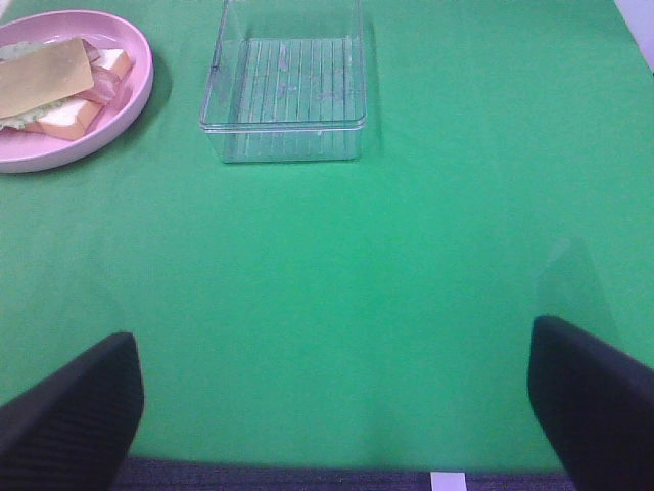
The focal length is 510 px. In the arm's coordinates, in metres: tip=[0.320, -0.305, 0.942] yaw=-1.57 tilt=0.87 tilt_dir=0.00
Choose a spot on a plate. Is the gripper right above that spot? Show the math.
Plate: pixel (26, 152)
Where the gripper would land: (315, 451)
Error right in the image ≈ -0.252 m
Error up in the image ≈ 0.241 m
Image right, in the arm's axes = (cos(yaw), sin(yaw)) = (cos(-1.57), sin(-1.57)) = (0.001, -1.000)
Image up, in the arm's axes = (-sin(yaw), cos(yaw)) = (1.000, 0.001)
Move = error right × image right + error up × image up = -0.252 × (0.001, -1.000) + 0.241 × (1.000, 0.001) = (0.241, 0.252) m
Goal = tip + move = (0.320, -0.305) + (0.241, 0.252) = (0.561, -0.053) m
Length of the move = √(0.241² + 0.252²) = 0.349 m
Lined up (within 0.02 m)? 0.349 ≥ 0.02, so no
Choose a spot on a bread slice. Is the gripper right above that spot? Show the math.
Bread slice: pixel (66, 122)
Where the gripper would land: (315, 451)
Error right in the image ≈ -0.214 m
Error up in the image ≈ 0.260 m
Image right, in the arm's axes = (cos(yaw), sin(yaw)) = (cos(-1.57), sin(-1.57)) = (0.001, -1.000)
Image up, in the arm's axes = (-sin(yaw), cos(yaw)) = (1.000, 0.001)
Move = error right × image right + error up × image up = -0.214 × (0.001, -1.000) + 0.260 × (1.000, 0.001) = (0.260, 0.214) m
Goal = tip + move = (0.320, -0.305) + (0.260, 0.214) = (0.580, -0.091) m
Length of the move = √(0.260² + 0.214²) = 0.337 m
Lined up (within 0.02 m)? 0.337 ≥ 0.02, so no
